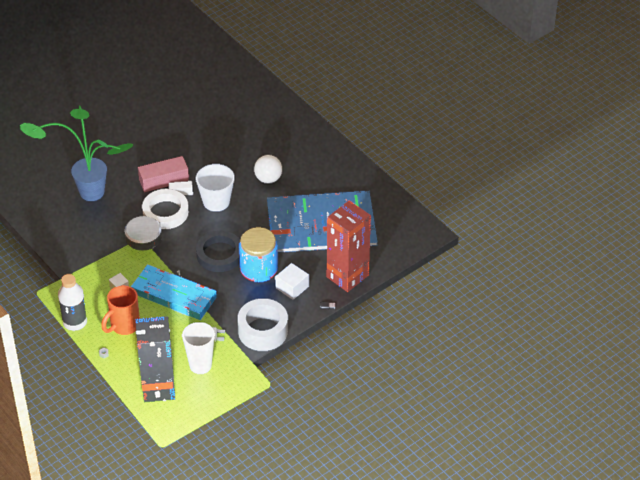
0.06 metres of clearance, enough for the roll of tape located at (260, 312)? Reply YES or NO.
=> NO.
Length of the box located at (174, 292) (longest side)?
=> 0.18 metres.
